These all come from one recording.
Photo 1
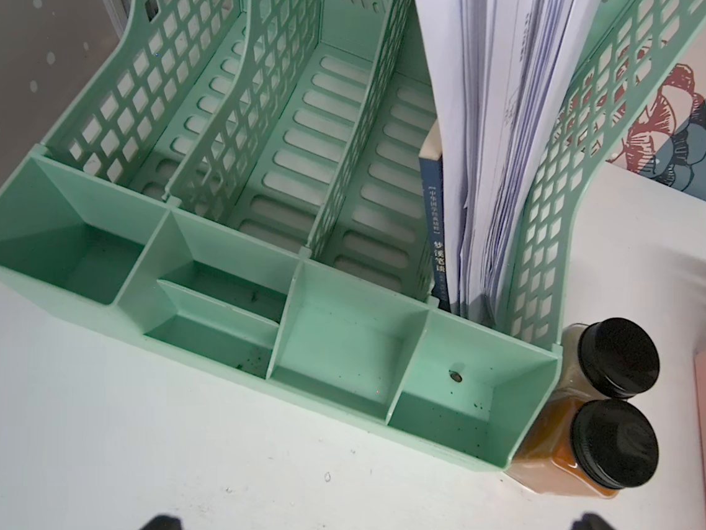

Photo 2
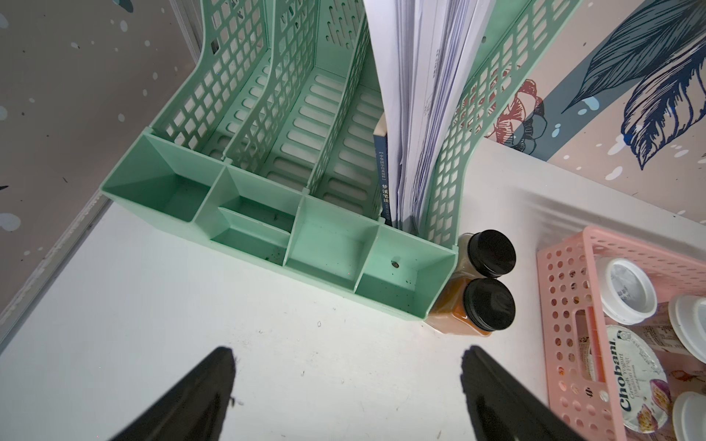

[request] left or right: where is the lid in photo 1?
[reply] Right
